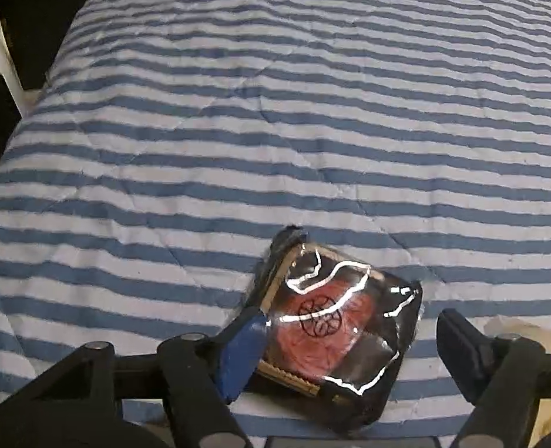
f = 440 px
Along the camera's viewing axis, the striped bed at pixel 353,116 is 0.288 m out.
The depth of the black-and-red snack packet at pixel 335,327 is 0.182 m.
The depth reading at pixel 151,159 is 0.260 m.
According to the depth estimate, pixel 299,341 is 0.181 m from the camera.
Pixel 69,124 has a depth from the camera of 0.270 m.
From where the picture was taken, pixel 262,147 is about 0.270 m away.
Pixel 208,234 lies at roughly 0.237 m from the camera.
